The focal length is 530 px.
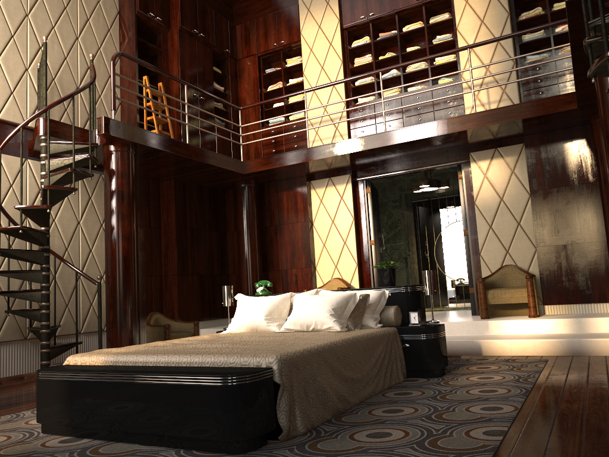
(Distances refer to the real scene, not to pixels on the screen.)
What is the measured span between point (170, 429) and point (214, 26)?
6.43m

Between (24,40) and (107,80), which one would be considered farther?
(107,80)

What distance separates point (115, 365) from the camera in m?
2.83

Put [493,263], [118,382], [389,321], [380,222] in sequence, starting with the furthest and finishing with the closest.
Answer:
[380,222] > [493,263] > [389,321] > [118,382]

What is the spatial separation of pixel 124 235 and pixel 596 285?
15.4 feet

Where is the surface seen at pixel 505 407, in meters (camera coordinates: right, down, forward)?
(1.02, 0.91, 2.68)

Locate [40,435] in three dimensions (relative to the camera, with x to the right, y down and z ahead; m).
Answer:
(-1.35, 1.06, 2.70)

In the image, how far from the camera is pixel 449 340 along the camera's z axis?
486 cm

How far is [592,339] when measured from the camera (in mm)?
4308

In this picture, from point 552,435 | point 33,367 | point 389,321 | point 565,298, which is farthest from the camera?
point 565,298

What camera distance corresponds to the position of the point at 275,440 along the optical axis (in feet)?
7.67

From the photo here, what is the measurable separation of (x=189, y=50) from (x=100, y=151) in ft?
7.70

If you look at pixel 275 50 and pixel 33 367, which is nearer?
pixel 33 367

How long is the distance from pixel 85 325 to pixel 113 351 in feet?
9.30

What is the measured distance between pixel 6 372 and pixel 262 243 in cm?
343

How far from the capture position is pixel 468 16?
623 centimetres

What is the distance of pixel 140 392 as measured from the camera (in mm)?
2398

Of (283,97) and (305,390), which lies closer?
(305,390)

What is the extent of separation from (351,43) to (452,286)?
12.6ft

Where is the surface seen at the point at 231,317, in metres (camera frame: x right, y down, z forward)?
(-1.02, 1.25, 7.42)

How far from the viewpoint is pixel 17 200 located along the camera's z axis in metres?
5.10

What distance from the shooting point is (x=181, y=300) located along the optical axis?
6.60 meters

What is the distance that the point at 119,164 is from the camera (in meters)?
5.10
